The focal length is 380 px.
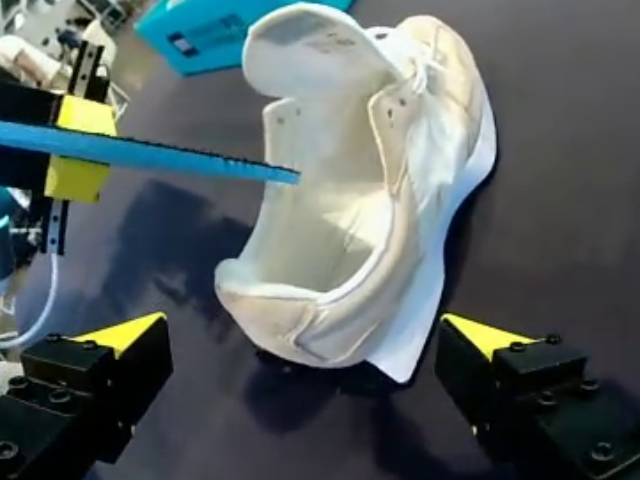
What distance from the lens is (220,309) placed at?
318mm

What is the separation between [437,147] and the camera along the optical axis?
0.649 ft

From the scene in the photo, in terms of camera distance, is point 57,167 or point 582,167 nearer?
point 57,167

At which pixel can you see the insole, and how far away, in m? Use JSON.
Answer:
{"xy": [32, 144], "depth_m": 0.082}

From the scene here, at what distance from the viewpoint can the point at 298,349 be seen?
0.163 meters

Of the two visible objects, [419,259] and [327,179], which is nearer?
[419,259]

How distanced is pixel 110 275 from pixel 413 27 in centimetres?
46.3

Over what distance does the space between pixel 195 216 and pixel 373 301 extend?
28.8cm

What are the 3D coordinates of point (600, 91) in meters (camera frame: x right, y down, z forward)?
(0.219, -0.104, 0.210)

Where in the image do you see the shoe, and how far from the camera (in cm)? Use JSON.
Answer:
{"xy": [369, 176], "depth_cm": 22.6}

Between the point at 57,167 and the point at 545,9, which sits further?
the point at 545,9

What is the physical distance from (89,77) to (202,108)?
0.353 meters

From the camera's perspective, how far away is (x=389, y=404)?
0.212 meters

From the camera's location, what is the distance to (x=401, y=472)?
18.7 centimetres

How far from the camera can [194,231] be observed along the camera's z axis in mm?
390

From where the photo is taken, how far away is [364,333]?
173 millimetres

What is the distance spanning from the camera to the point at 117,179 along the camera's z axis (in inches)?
23.00

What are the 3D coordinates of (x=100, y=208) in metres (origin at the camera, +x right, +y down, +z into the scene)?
(-0.386, -0.045, 0.575)

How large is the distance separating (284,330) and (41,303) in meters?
0.654
